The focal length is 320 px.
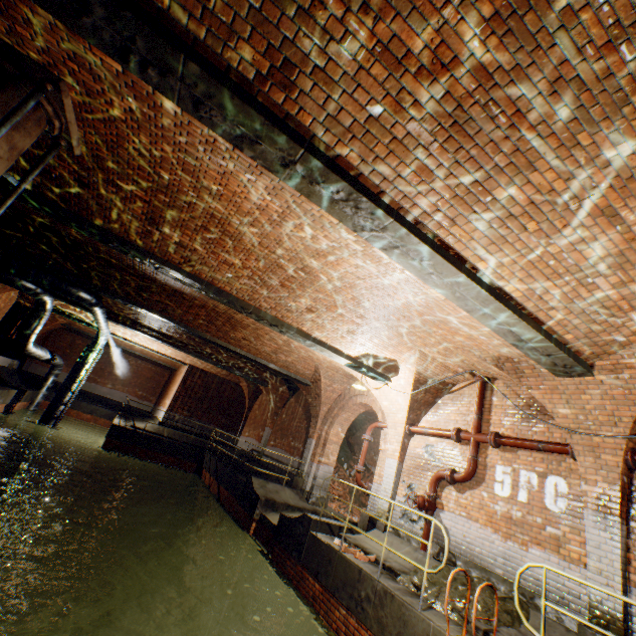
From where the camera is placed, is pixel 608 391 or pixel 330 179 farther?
pixel 608 391

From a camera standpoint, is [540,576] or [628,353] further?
[540,576]

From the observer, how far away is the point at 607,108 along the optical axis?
2569mm

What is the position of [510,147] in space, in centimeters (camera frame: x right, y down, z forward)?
(180, -159, 299)

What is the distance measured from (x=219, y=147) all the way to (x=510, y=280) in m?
4.12

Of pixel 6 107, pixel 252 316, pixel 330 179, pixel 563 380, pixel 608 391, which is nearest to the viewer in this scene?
pixel 330 179

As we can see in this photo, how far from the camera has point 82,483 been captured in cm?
1540

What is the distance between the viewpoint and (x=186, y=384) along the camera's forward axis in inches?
810

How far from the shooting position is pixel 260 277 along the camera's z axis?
703cm

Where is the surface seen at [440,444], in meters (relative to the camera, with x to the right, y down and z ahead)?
(3.31, 3.41, 8.67)

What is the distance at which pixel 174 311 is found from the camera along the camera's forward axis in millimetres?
11257

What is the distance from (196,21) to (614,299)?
18.5 ft

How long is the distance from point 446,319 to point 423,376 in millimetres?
3367

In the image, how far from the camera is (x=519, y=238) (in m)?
3.78

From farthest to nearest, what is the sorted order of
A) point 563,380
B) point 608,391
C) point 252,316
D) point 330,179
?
point 252,316
point 563,380
point 608,391
point 330,179

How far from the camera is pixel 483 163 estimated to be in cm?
316

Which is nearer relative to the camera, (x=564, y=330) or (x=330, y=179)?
(x=330, y=179)

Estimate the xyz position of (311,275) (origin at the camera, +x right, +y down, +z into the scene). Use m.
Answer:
(-0.12, -0.85, 6.45)

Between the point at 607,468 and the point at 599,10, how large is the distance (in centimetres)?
646

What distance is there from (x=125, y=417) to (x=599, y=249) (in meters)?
26.2

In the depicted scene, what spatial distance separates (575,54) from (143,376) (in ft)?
104

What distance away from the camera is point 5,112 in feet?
12.7

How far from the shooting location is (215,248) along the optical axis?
653cm
